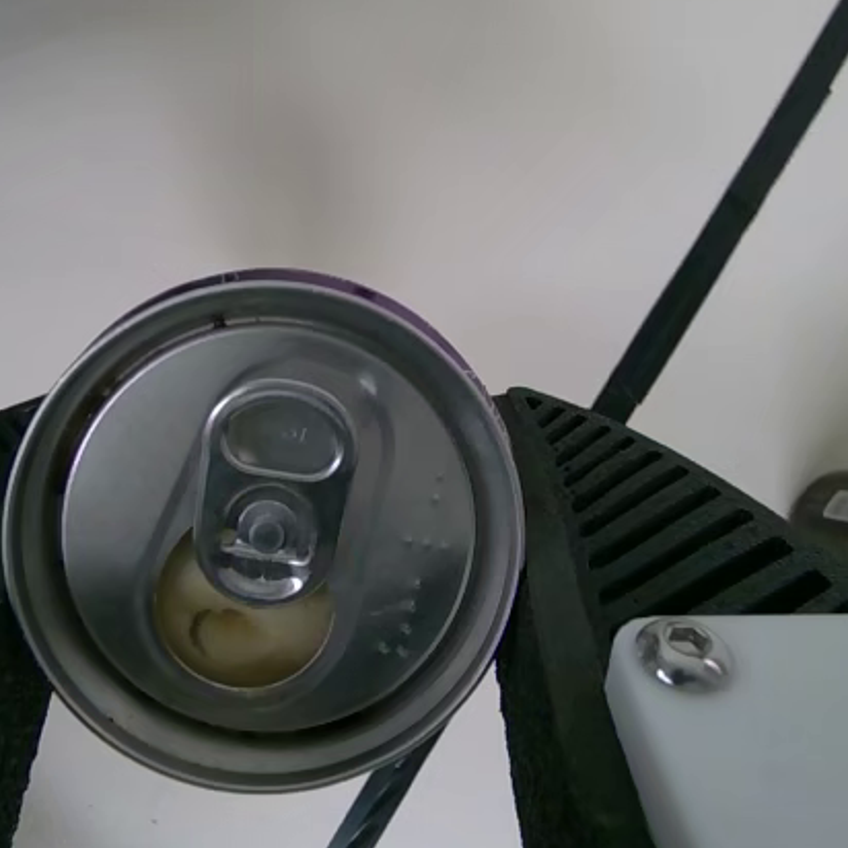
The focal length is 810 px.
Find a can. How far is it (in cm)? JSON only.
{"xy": [266, 484], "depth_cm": 8.1}
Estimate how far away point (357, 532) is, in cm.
8.5
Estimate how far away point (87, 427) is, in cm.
8.6
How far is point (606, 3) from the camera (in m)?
0.361
